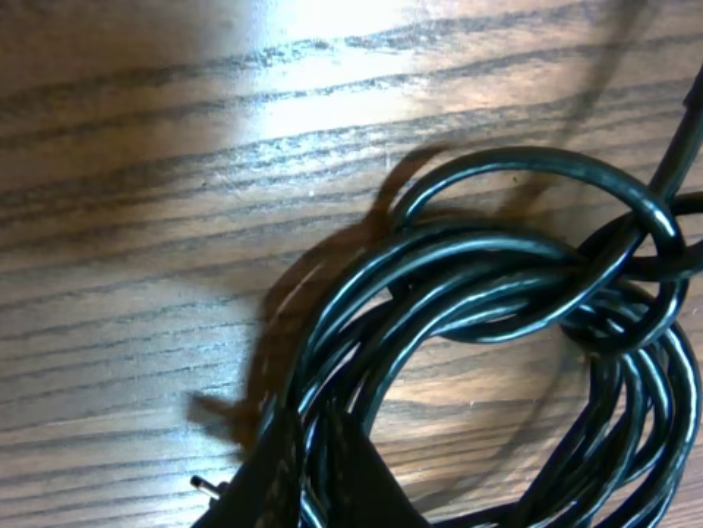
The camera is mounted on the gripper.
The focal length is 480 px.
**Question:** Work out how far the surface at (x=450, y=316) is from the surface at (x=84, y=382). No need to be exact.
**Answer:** 3 in.

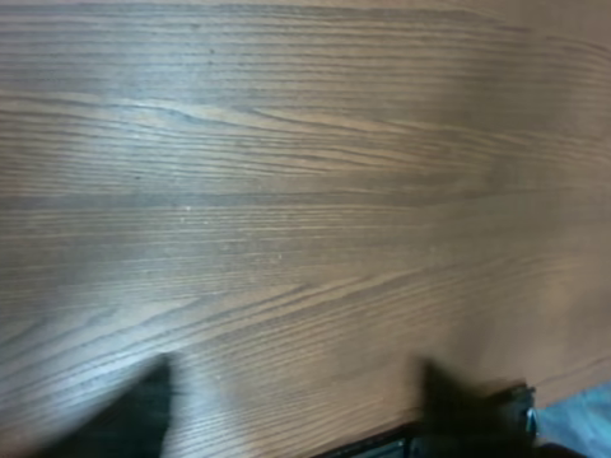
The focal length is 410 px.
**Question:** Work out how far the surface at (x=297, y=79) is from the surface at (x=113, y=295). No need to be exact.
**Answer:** 9 in.

